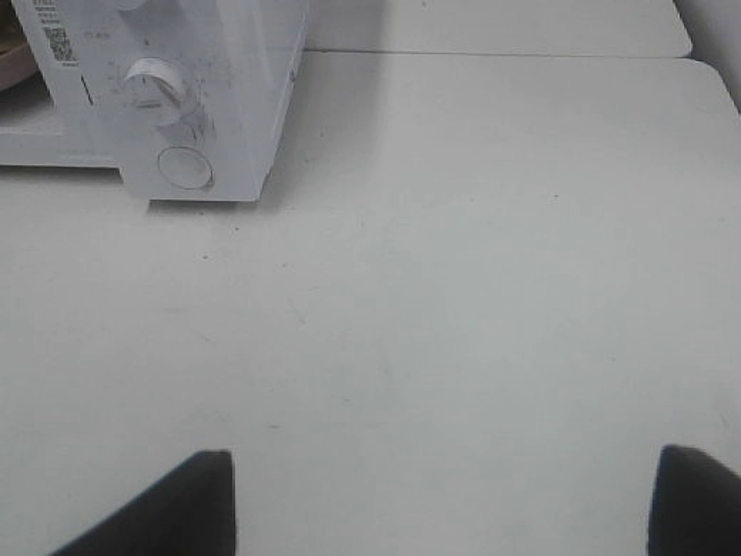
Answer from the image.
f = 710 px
Q1. Should the camera pan left to bring the microwave at x=164, y=91 to the centre of the shot?
A1. Yes

Q2. Which sideways error, right or left from the camera's view, does the round button at x=185, y=170 have when the gripper is the reference?
A2. Left

Q3. To slide the round button at x=185, y=170 toward the centre of the photo, which side of it should you push on, right or left?
A3. Left

